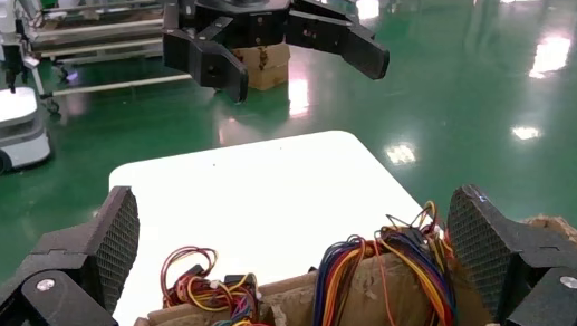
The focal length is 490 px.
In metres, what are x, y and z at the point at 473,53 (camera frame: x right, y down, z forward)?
(1.150, -0.685, 3.119)

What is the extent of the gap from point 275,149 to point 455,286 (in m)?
0.683

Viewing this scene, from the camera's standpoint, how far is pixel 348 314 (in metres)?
0.422

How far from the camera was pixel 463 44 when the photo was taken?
10.757 ft

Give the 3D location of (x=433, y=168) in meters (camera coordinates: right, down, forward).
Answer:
(0.598, 0.022, 2.059)

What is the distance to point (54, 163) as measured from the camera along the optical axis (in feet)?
7.167

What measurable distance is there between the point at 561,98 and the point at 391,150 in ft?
3.417

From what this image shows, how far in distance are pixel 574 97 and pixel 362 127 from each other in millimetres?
1123

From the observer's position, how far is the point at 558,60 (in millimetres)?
2982

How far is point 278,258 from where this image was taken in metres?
0.776

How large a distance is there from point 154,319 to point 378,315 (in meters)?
0.194

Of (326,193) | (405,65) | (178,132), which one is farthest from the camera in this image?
(405,65)

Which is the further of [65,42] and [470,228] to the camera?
[65,42]

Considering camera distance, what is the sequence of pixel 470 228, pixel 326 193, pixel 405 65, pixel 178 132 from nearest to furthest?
pixel 470 228, pixel 326 193, pixel 178 132, pixel 405 65

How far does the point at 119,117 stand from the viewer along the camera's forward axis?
255.4 centimetres

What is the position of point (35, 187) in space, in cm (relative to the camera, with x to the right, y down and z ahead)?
(-108.9, 10.3, 202.0)

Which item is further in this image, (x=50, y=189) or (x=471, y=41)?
(x=471, y=41)

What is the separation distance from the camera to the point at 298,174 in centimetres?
99.0

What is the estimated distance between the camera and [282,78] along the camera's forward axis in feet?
9.631

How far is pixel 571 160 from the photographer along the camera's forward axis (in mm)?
2082

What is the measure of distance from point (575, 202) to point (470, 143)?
49.6cm

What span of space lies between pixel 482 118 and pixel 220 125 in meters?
1.279

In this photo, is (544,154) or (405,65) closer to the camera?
(544,154)
